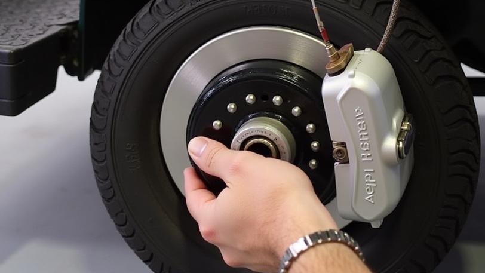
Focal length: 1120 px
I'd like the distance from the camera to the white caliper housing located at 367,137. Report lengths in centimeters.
Roughly 111.7 cm.
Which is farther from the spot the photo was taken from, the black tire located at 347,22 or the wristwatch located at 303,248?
My answer is the black tire.
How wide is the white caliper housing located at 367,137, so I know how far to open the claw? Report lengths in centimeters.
Approximately 7.9 cm.
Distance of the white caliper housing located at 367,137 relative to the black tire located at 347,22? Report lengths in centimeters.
Around 14.9 cm.
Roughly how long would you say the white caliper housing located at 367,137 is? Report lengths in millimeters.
Somewhere around 177 mm.
